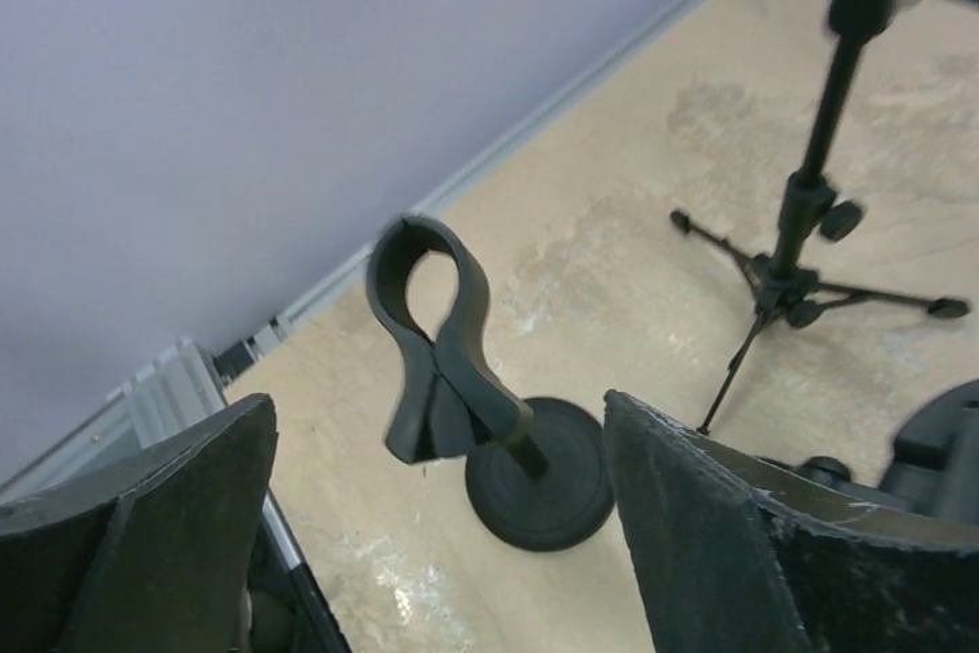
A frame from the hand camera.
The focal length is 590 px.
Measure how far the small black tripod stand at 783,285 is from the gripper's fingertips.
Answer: 12.0 inches.
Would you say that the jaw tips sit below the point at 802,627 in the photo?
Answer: No.
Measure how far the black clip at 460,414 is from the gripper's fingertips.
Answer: 2.9 inches.
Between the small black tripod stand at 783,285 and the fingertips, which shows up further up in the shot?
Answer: The small black tripod stand at 783,285.
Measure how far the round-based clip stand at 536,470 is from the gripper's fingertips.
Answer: 10.7 inches.
